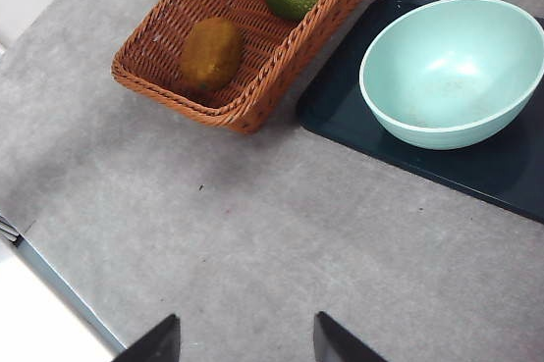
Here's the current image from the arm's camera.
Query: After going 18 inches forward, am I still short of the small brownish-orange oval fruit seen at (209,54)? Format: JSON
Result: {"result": false}
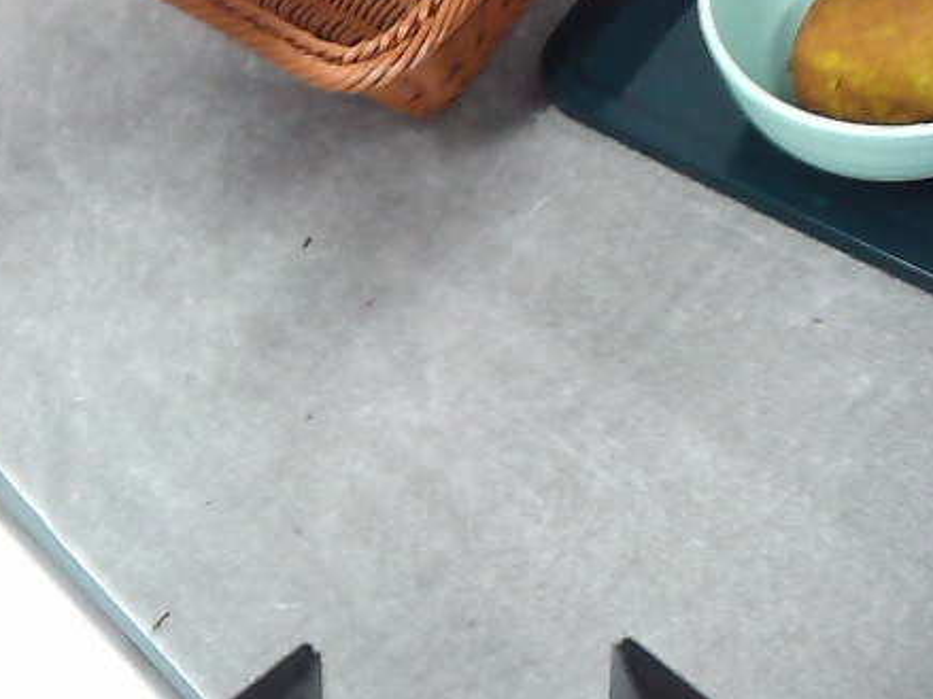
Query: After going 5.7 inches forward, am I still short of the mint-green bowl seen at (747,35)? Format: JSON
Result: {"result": true}
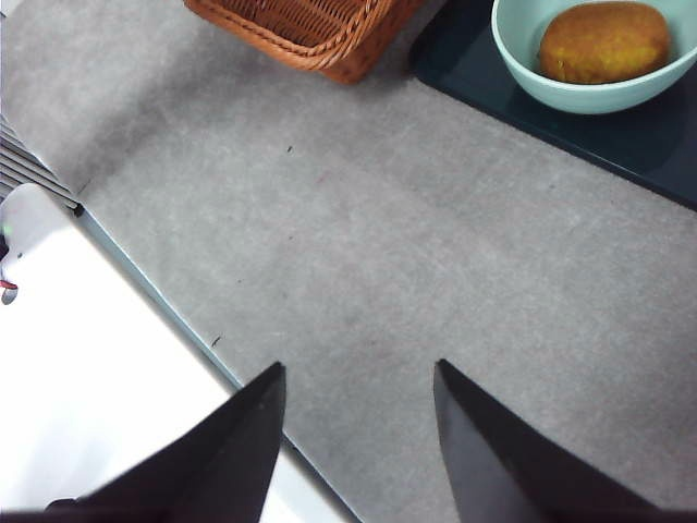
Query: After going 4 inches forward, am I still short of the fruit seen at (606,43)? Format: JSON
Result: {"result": true}
